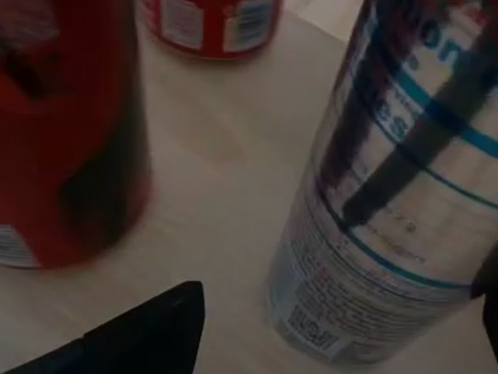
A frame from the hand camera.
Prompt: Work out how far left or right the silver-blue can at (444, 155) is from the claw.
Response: right by 1.0 cm

